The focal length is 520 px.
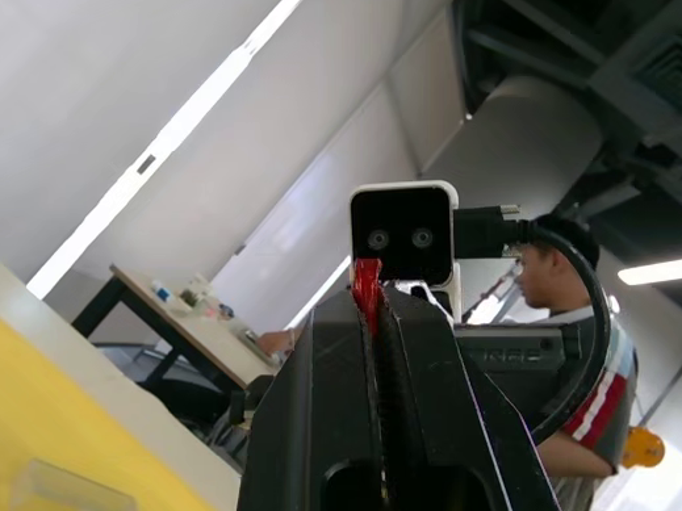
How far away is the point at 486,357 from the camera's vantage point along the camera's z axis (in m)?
0.184

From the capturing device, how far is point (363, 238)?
0.228 metres

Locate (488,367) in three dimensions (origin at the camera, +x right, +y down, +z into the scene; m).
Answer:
(0.051, 0.039, 0.183)

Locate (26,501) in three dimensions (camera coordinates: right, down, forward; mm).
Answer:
(-214, 167, 334)

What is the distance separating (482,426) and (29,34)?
1130 mm

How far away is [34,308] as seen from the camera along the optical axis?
0.710 metres

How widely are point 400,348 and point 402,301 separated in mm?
16

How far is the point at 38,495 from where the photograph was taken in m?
0.344

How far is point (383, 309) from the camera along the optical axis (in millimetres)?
89

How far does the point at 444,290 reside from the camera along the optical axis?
0.217 meters

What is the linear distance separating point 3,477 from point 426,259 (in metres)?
0.331

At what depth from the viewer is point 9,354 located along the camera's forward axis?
1.691 feet

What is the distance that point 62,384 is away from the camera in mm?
543

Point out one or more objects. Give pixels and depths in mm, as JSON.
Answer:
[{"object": "red fuse", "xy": [367, 294], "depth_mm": 97}]

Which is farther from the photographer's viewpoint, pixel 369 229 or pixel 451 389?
pixel 369 229

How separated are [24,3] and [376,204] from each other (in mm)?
967
